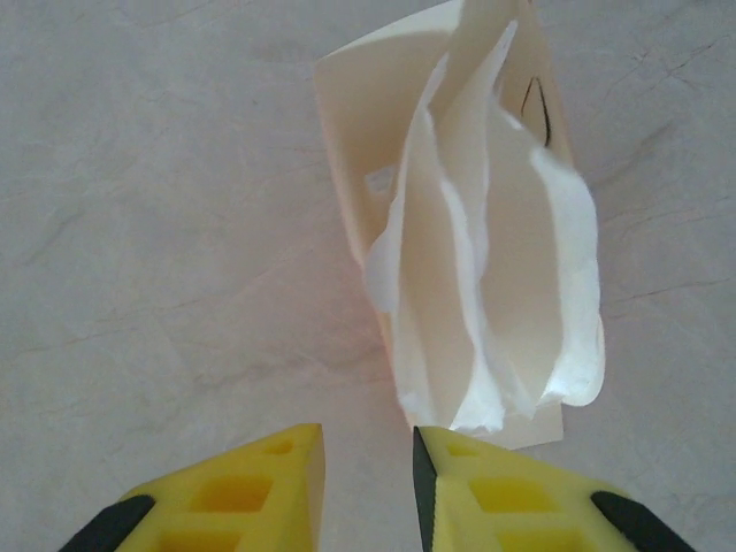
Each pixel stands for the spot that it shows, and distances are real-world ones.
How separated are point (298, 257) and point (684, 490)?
0.629 ft

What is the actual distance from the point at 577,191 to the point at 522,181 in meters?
0.012

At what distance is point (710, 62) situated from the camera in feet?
0.636

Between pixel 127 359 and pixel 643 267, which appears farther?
pixel 127 359

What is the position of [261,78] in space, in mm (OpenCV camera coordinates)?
(-49, -97, 220)

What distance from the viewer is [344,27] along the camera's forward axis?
0.216 metres

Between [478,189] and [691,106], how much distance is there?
0.536 ft

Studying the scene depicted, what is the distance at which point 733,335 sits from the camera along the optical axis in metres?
0.186

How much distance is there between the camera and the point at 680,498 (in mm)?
184

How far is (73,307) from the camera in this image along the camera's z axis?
0.225 meters

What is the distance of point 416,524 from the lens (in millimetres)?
197

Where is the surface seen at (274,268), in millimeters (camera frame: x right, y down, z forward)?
(-42, -4, 213)

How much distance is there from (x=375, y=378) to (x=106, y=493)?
14.3 centimetres

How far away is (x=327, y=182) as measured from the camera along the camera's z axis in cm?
21.2

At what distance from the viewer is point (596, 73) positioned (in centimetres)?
20.0

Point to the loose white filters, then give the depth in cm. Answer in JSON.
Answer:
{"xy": [482, 230], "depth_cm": 9.7}

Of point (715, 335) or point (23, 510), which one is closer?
point (715, 335)

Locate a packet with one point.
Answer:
[403, 138]

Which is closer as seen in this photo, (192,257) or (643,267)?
(643,267)
